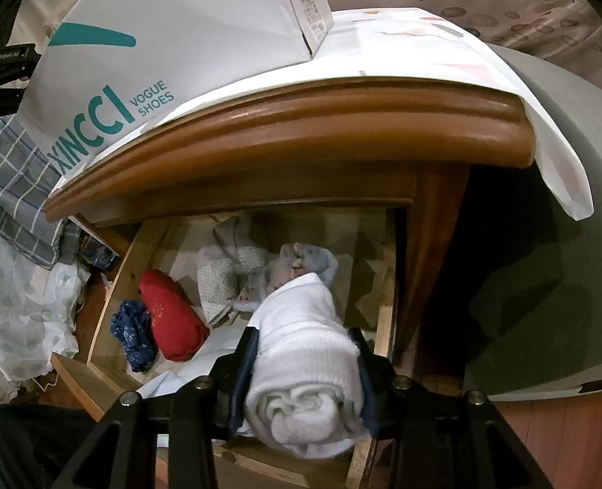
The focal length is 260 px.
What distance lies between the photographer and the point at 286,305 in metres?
0.12

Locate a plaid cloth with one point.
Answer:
(16, 176)

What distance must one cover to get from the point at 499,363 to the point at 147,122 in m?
0.39

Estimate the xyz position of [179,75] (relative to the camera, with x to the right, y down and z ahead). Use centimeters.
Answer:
(-6.8, -9.8, 11.1)

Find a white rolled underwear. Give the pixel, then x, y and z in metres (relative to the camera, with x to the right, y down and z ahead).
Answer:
(306, 352), at (0.002, 0.038, 0.086)

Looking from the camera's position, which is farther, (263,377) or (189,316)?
(189,316)

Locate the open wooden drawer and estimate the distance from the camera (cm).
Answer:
(113, 310), 29.0 cm

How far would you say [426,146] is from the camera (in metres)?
0.07

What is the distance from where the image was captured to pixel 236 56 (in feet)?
0.34

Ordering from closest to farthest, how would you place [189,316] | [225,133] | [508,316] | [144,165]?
[225,133] → [144,165] → [508,316] → [189,316]

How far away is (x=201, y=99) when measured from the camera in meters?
0.11

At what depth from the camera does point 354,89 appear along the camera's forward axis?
2.97 inches

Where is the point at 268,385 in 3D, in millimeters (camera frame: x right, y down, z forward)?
(-11, 46, 74)

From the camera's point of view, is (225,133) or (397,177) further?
(397,177)

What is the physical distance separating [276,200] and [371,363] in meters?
0.12

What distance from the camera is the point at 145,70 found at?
0.346ft

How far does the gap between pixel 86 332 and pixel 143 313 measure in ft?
2.79

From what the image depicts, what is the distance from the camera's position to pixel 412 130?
0.07 metres

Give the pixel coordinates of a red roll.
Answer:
(172, 318)

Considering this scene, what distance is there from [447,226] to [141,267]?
39.9 cm

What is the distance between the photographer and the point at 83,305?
0.84 m
